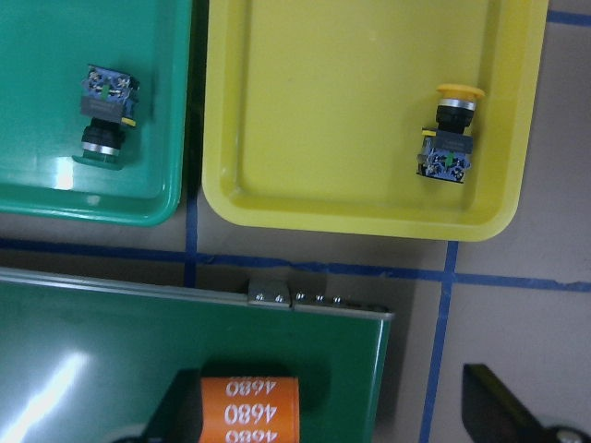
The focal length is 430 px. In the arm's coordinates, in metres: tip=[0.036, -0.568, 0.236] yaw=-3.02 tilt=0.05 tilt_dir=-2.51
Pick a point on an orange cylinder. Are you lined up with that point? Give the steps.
Orange cylinder: at (247, 410)
Where the gripper would land: (300, 263)
Gap right in the image ≈ -0.043 m
Gap up in the image ≈ -0.079 m
Image right, in the arm's axes = (cos(yaw), sin(yaw)) = (cos(-3.02), sin(-3.02)) = (-0.993, -0.121)
Image up, in the arm's axes = (-sin(yaw), cos(yaw)) = (0.121, -0.993)
Move = gap right × image right + gap up × image up = -0.043 × (-0.993, -0.121) + (-0.079) × (0.121, -0.993) = (0.033, 0.084) m
Goal = tip + move = (0.036, -0.568) + (0.033, 0.084) = (0.069, -0.484) m
Distance to move = √(0.033² + 0.084²) = 0.090 m
Lined up (within 0.02 m)? 0.090 ≥ 0.02, so no
